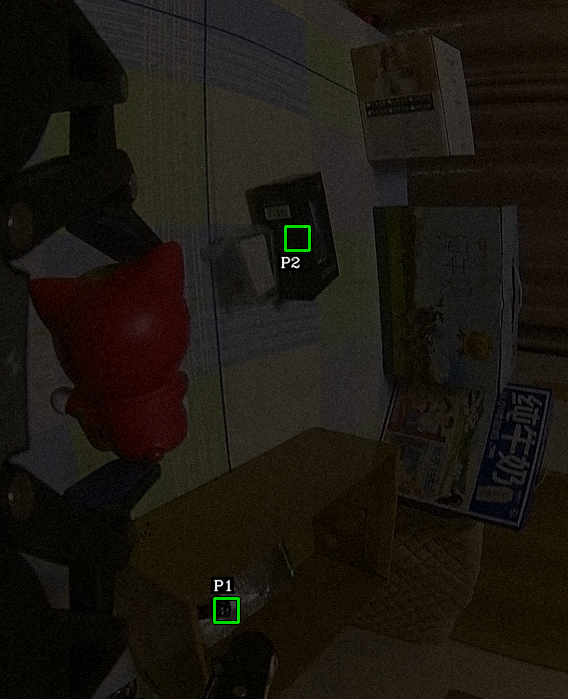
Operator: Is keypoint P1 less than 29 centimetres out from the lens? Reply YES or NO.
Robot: NO.
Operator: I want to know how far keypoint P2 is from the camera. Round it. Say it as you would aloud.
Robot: Forty-seven centimetres.
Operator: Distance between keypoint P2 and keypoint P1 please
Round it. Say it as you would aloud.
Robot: Forty centimetres.
